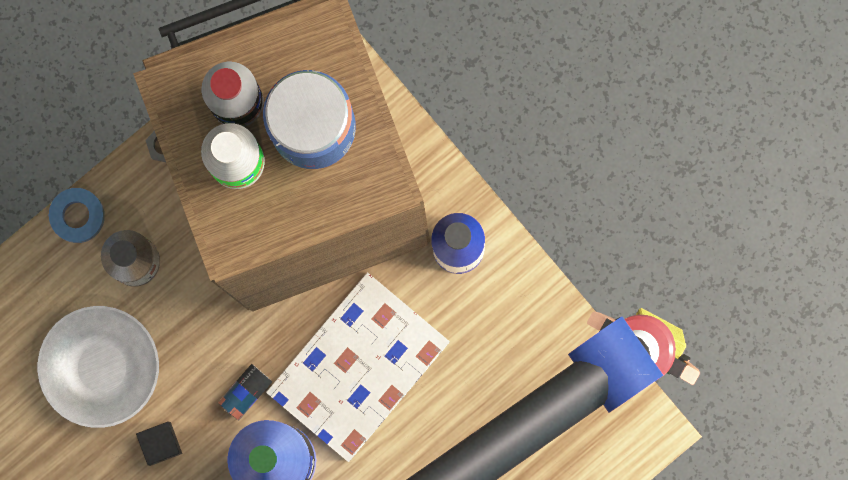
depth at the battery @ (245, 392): 3.8m
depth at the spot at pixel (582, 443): 3.8m
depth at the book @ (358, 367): 3.8m
